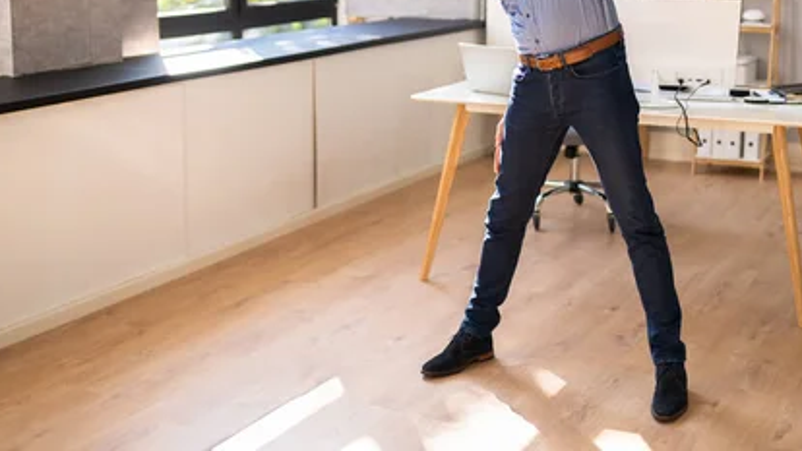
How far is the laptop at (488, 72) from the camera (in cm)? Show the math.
Edge pixels: (461, 61), (518, 61)
Real span ≈ 22.6 cm
Apparent span = 518 - 461 = 57 px
Focal length ≈ 1280 px
Depth = focal length * real span / apparent span = 1280 * 22.6 / 57 = 507.5 cm
